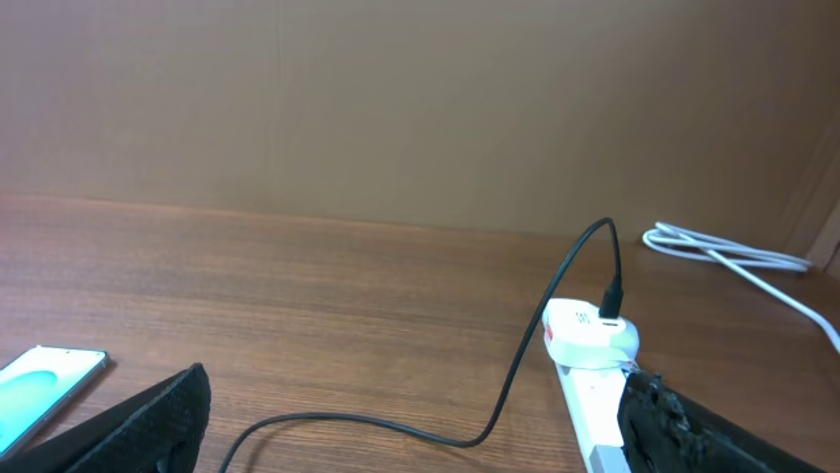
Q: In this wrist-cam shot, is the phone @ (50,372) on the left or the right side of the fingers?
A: Left, I think.
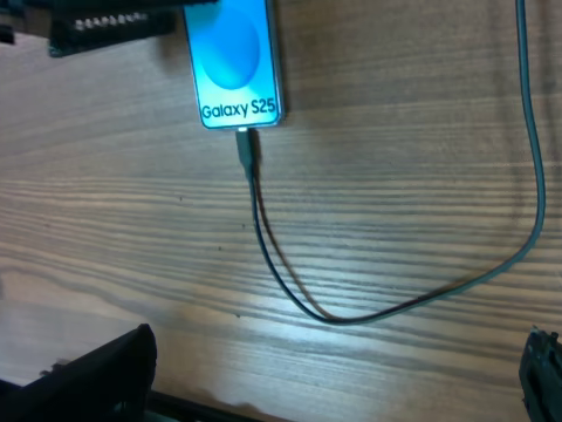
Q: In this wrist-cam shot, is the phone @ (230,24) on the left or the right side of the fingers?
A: Left, I think.
